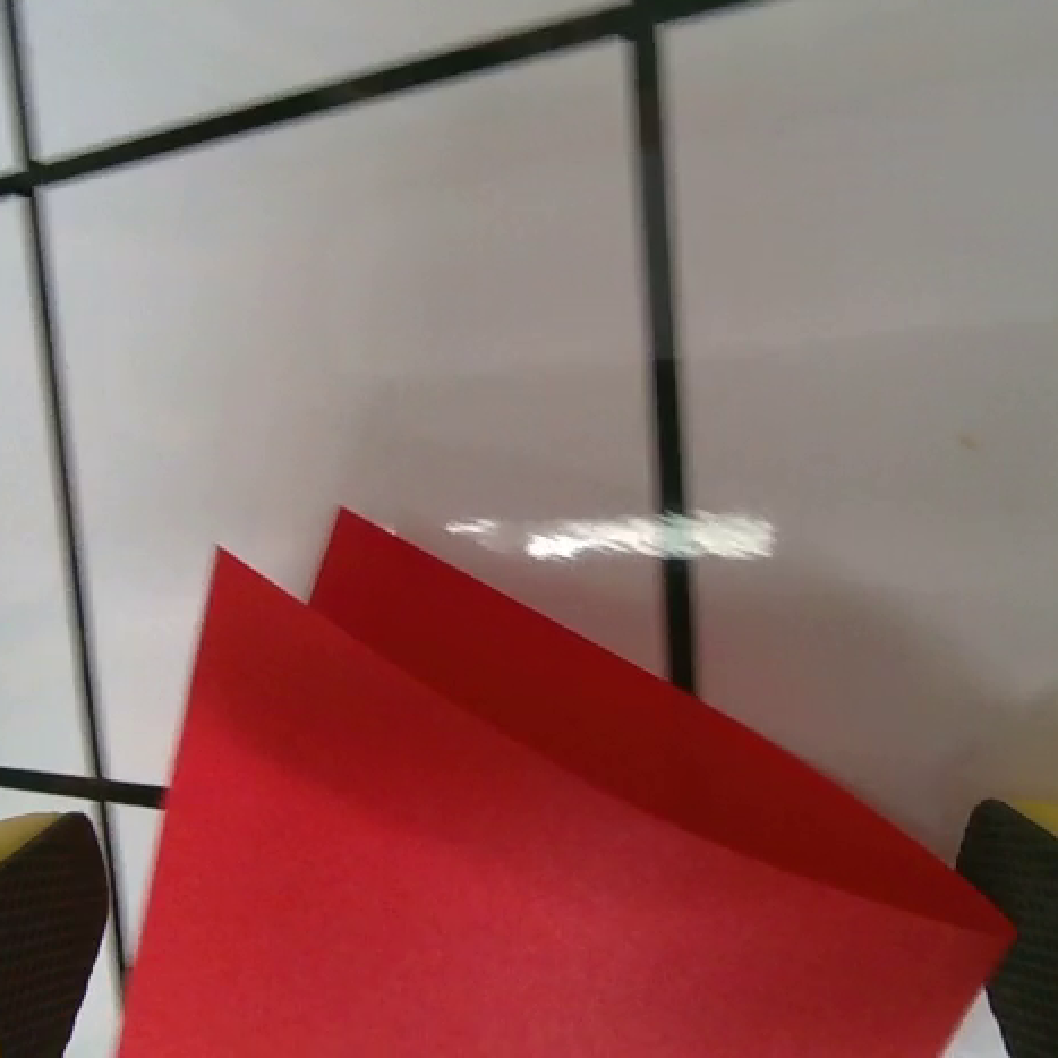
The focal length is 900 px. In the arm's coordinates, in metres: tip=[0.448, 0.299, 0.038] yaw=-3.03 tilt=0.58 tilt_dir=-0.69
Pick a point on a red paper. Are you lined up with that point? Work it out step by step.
Red paper: pixel (456, 837)
Going straight down, the gripper lands at: (580, 803)
Error right in the picture: about -0.016 m
Error up in the picture: about -0.006 m
Picture right, in the arm's axes = (cos(yaw), sin(yaw)) = (cos(-3.03), sin(-3.03)) = (-0.994, -0.111)
Picture up, in the arm's axes = (-sin(yaw), cos(yaw)) = (0.111, -0.994)
Move = error right * picture right + error up * picture up = -0.016 * (-0.994, -0.111) + (-0.006) * (0.111, -0.994) = (0.015, 0.008) m
Target = tip + move = (0.448, 0.299) + (0.015, 0.008) = (0.463, 0.307) m
Distance to move = sqrt(0.015^2 + 0.008^2) = 0.017 m
Lined up (within 0.02 m)? 0.017 < 0.02, so yes
